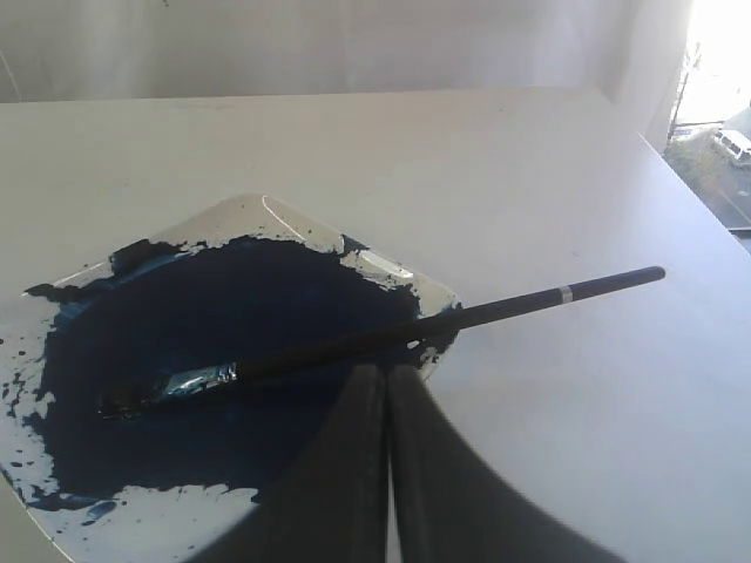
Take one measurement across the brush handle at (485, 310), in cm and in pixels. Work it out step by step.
Physical span ≈ 23.8 cm
Opposite edges: (237, 373), (661, 267)
Apparent span = √((661 - 237)² + (373 - 267)²) = 437 px
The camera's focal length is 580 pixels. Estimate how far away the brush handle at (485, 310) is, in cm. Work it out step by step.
Distance = focal length × physical span / apparent span = 580 × 23.8 / 437 = 31.6 cm
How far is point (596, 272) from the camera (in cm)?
40.4
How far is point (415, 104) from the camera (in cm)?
67.1
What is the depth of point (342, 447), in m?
0.09
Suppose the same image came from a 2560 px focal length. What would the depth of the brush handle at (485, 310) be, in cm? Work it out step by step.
Distance = focal length × physical span / apparent span = 2560 × 23.8 / 437 = 139.4 cm
